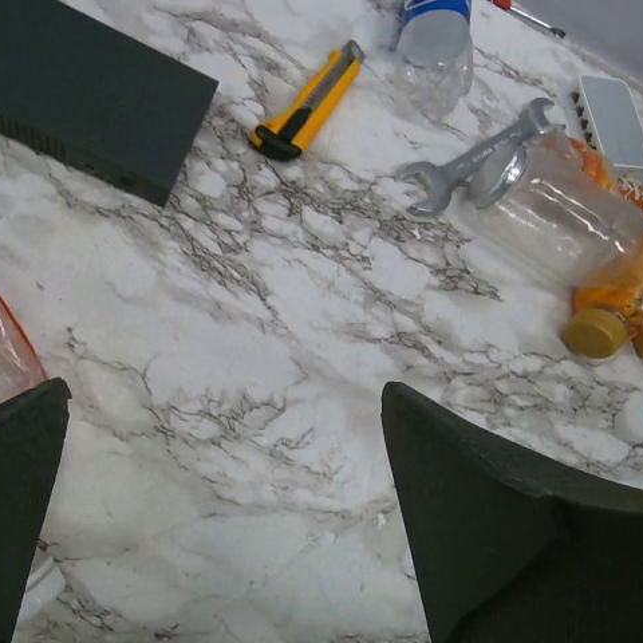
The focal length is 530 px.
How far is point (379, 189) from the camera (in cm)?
42.6
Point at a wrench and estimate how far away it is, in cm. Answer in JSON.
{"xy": [438, 180], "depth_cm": 43.7}
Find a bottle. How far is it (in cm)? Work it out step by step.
Pixel: (436, 43)
Endpoints: (399, 59), (472, 59)
Size in the image = 472 − 399 = 73 px
True size ≈ 5.8 cm
Depth = focal length × true size ÷ size in the image = 530 × 5.8 ÷ 73 = 42.1 cm
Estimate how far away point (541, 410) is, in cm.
41.6
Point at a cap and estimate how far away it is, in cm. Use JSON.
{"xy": [504, 168], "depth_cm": 39.7}
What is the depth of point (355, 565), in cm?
33.9
